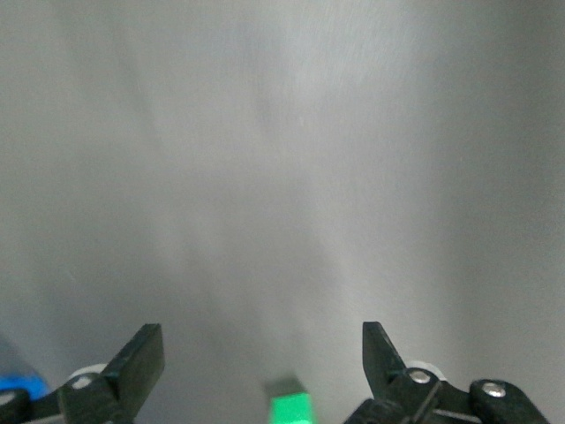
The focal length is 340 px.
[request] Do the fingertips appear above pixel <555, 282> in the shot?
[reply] No.
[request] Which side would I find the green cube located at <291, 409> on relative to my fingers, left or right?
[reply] Right.
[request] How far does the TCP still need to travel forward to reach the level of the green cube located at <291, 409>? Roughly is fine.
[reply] 15 centimeters.
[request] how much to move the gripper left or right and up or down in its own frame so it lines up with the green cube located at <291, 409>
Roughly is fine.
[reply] Right: 2 centimeters, then down: 14 centimeters.
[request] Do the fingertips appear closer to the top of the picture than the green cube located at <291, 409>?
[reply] Yes.
